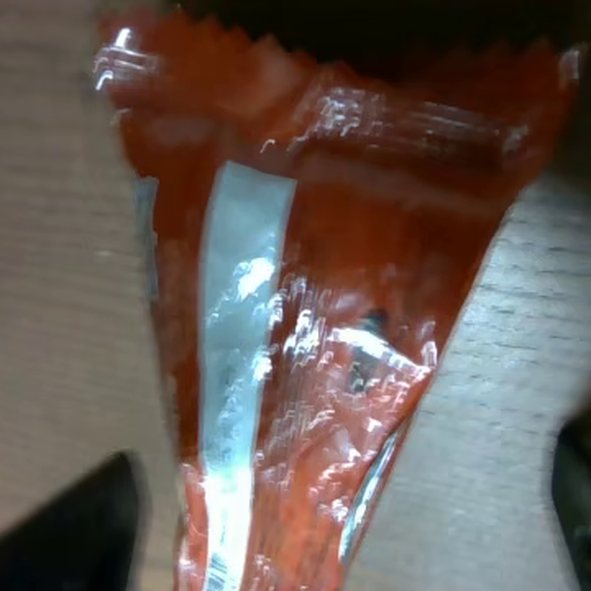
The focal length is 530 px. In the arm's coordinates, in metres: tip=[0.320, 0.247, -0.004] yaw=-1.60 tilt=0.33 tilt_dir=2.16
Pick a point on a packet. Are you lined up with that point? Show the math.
Packet: at (334, 179)
Spot straight below the gripper: (337, 488)
Gap right in the picture ≈ 0.000 m
Gap up in the picture ≈ 0.059 m
Picture right, in the arm's axes = (cos(yaw), sin(yaw)) = (cos(-1.60), sin(-1.60)) = (-0.029, -1.000)
Picture up, in the arm's axes = (-sin(yaw), cos(yaw)) = (1.000, -0.029)
Move = gap right · picture right + gap up · picture up = 0.000 · (-0.029, -1.000) + 0.059 · (1.000, -0.029) = (0.059, -0.002) m
Goal = tip + move = (0.320, 0.247) + (0.059, -0.002) = (0.379, 0.245) m
Distance to move = √(0.059² + (-0.002)²) = 0.059 m
Lined up (within 0.02 m)? 0.059 ≥ 0.02, so no
